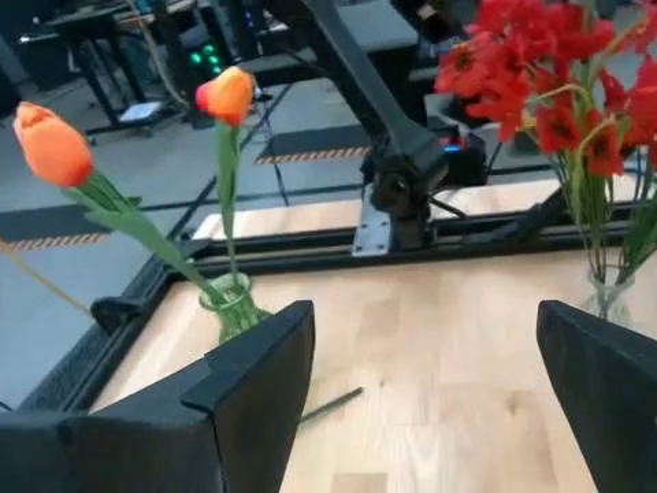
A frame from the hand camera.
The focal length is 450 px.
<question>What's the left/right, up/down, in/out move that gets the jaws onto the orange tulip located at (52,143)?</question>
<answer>Looks like 20.2 cm to the left, 2.8 cm up and 16.0 cm forward.</answer>
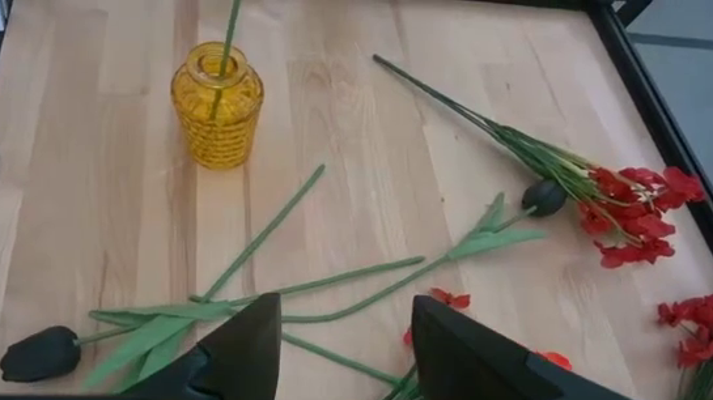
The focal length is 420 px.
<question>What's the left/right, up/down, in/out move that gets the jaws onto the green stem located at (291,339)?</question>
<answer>Looks like 2.6 cm to the left, 13.9 cm down and 18.9 cm forward.</answer>
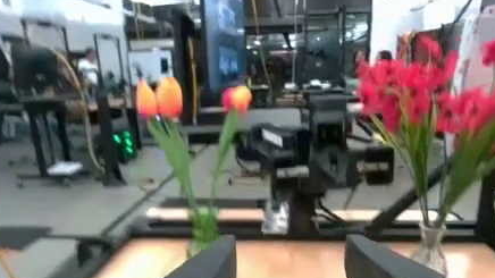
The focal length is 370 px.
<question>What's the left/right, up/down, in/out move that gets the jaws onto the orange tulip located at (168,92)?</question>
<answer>Looks like 11.9 cm to the left, 2.0 cm up and 35.7 cm forward.</answer>
